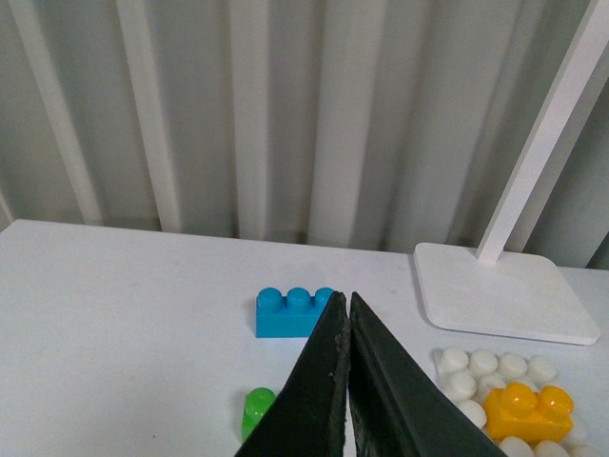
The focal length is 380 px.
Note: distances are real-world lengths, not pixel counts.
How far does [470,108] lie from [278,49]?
277 mm

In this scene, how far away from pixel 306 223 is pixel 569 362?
17.04 inches

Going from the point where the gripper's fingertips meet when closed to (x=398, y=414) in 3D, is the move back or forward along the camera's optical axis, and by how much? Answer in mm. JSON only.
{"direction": "back", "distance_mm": 40}

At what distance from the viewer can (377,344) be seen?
7.7 cm

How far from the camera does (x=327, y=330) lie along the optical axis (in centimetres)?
8.0

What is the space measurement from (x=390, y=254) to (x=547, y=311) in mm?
230

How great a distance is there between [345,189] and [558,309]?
343 mm

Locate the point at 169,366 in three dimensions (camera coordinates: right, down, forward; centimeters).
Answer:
(-14.8, 14.6, 41.8)

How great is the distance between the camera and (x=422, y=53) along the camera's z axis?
0.517m

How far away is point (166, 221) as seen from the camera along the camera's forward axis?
2.149 ft

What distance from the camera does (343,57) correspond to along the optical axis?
496mm

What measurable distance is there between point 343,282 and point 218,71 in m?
0.353

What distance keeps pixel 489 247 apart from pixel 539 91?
8.99 inches

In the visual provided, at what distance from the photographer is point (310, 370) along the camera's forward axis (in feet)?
0.229

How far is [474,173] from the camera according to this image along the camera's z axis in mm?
601

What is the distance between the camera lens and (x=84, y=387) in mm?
392

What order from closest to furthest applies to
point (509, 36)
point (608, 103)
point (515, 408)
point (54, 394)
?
point (515, 408) → point (54, 394) → point (509, 36) → point (608, 103)

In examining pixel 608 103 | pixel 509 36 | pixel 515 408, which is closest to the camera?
pixel 515 408

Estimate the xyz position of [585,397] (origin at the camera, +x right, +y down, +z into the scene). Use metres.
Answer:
(0.312, 0.181, 0.416)

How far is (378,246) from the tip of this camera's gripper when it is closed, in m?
0.628

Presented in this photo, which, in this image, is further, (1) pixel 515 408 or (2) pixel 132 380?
(2) pixel 132 380

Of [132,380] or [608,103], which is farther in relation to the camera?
[608,103]

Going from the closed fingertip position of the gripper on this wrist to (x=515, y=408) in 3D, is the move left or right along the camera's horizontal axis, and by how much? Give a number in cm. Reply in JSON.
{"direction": "right", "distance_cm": 17.4}

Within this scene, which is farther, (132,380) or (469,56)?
(469,56)

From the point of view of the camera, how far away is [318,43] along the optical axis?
51.5 cm

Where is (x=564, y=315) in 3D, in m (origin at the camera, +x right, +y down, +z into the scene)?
(0.352, 0.110, 0.507)

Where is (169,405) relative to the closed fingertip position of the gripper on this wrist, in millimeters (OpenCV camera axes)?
(-146, 154, 279)
